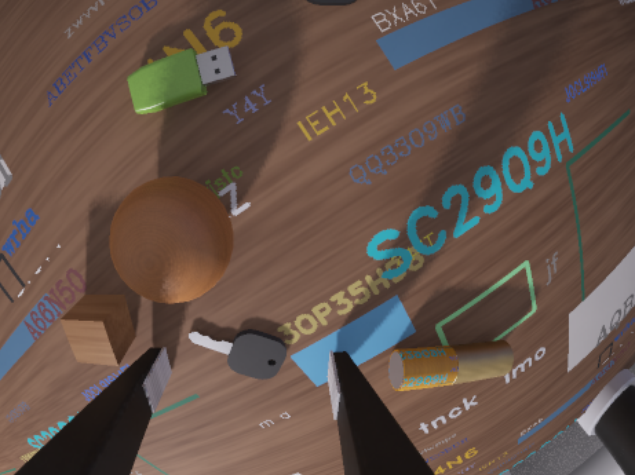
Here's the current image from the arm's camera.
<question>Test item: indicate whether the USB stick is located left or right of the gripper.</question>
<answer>left</answer>
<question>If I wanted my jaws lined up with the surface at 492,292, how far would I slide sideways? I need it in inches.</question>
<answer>right: 5.0</answer>
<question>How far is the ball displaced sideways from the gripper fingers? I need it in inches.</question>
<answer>left: 0.5</answer>
